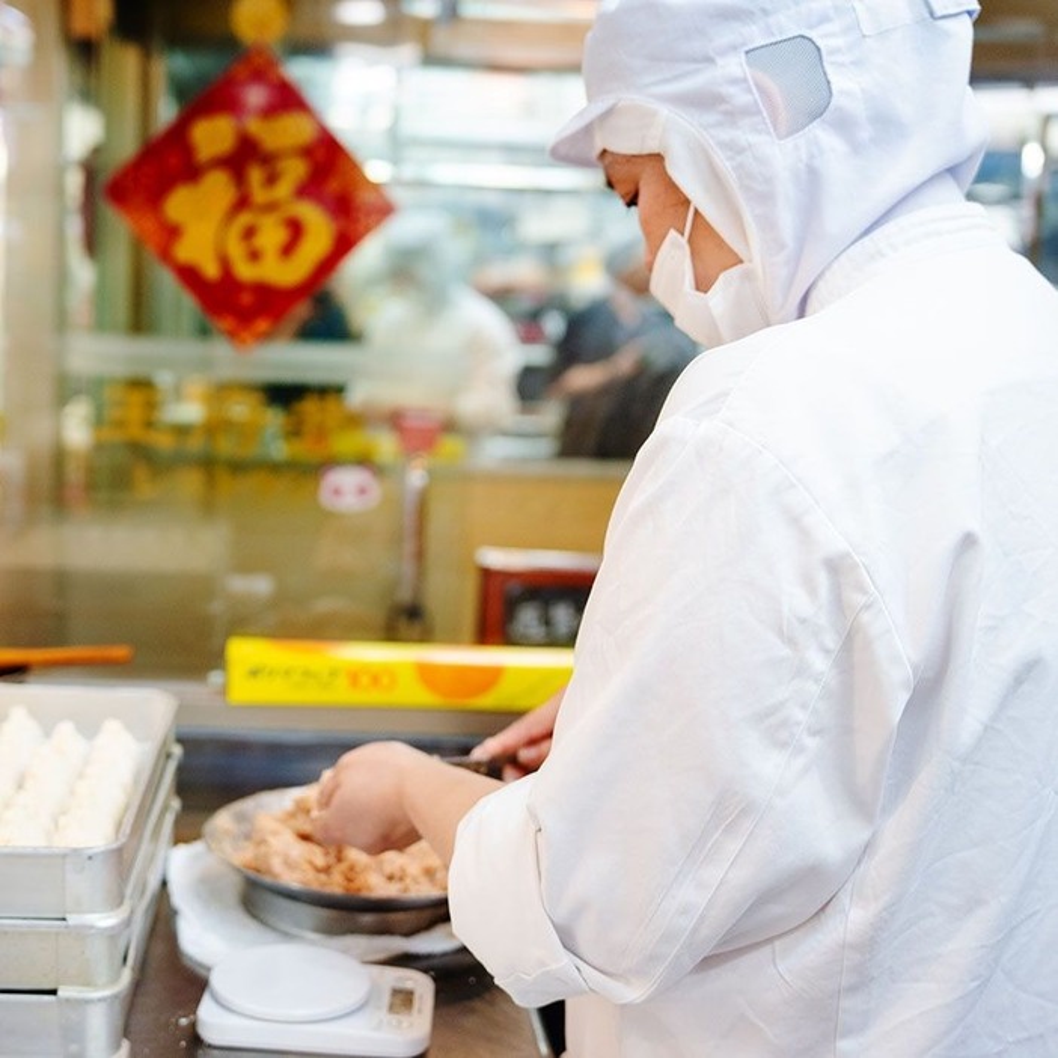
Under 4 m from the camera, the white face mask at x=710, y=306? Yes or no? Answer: Yes.
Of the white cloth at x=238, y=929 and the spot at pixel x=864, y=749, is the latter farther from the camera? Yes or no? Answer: No.
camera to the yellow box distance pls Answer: 2.49 m.
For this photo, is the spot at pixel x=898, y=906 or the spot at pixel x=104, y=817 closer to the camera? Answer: The spot at pixel x=898, y=906.
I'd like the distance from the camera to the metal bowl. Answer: 2.09 m.
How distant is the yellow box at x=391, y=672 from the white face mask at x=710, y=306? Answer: 0.79 m.
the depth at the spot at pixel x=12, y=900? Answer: 1.83 m.
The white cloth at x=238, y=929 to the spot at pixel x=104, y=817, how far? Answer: 0.20 m.
